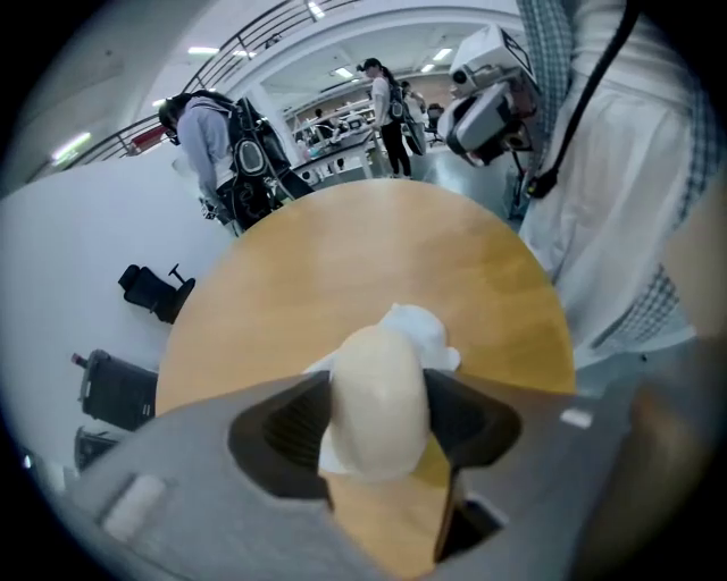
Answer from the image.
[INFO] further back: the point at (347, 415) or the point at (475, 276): point at (475, 276)
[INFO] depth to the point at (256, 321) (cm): 26.6
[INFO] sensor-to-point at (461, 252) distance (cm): 22.2
